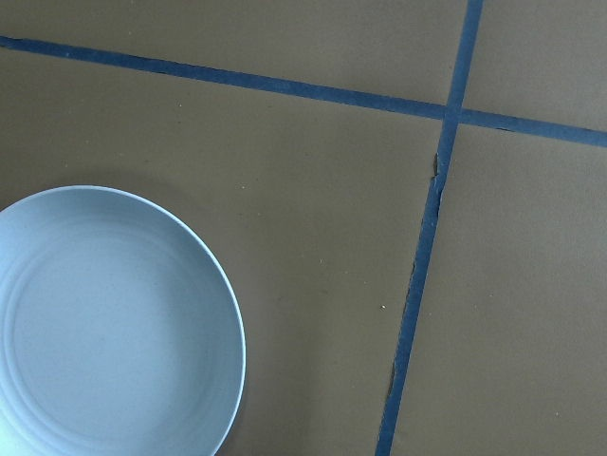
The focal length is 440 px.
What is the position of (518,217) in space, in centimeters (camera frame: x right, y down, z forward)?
(14.7, -0.7, 30.1)

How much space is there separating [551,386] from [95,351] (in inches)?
12.89

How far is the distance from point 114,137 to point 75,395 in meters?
0.196

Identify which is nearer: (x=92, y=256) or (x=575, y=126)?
(x=575, y=126)

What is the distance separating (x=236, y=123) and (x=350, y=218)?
0.107 m

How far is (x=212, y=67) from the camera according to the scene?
0.320 metres

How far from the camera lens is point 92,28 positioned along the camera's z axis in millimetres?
328

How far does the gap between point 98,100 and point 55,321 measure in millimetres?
169

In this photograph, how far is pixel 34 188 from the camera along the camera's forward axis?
0.336 m

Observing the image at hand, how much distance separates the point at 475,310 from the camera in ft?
1.001

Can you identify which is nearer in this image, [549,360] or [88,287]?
[549,360]

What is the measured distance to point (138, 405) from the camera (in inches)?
12.78

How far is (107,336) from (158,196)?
111 millimetres

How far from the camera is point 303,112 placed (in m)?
0.314

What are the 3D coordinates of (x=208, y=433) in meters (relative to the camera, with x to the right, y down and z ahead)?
(-0.068, 0.145, 0.307)

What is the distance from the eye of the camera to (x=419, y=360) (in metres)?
0.309

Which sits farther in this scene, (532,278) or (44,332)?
(44,332)

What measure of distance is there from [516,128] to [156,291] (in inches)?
10.98

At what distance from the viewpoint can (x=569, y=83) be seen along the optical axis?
296mm

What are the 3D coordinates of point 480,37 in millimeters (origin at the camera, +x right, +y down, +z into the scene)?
(121, -130, 301)

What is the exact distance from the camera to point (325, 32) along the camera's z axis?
31.1 cm
